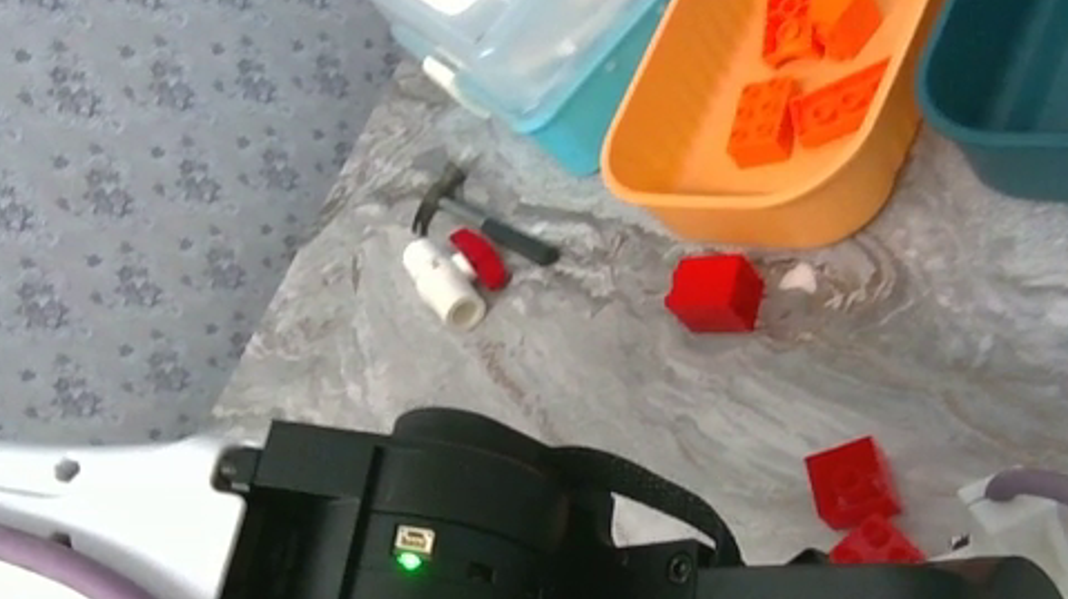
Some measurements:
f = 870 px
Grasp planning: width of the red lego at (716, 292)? 49 mm
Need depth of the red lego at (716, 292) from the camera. 461 mm
